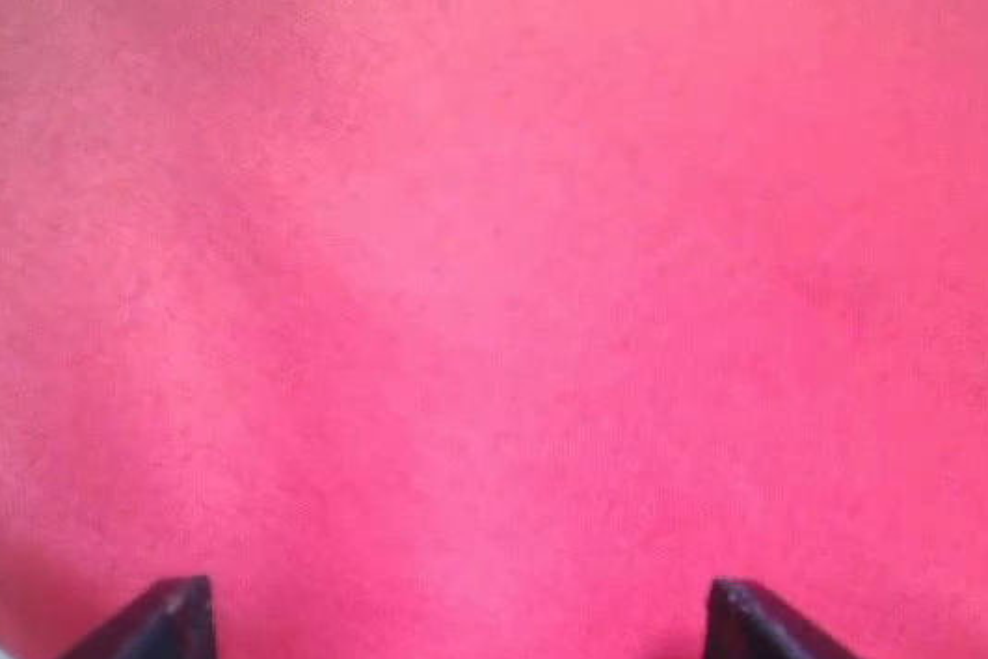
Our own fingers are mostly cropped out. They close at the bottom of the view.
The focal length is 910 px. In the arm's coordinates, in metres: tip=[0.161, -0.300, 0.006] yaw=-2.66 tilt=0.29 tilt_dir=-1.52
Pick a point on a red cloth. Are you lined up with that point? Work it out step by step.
Red cloth: at (453, 324)
Where the gripper would land: (460, 623)
Gap right in the picture ≈ 0.000 m
Gap up in the picture ≈ 0.042 m
Picture right, in the arm's axes = (cos(yaw), sin(yaw)) = (cos(-2.66), sin(-2.66)) = (-0.886, -0.463)
Picture up, in the arm's axes = (-sin(yaw), cos(yaw)) = (0.463, -0.886)
Move = gap right × picture right + gap up × picture up = 0.000 × (-0.886, -0.463) + 0.042 × (0.463, -0.886) = (0.019, -0.037) m
New position = tip + move = (0.161, -0.300) + (0.019, -0.037) = (0.180, -0.337) m
Length of the move = √(0.019² + (-0.037)²) = 0.042 m
Lined up (within 0.02 m)? 0.042 ≥ 0.02, so no
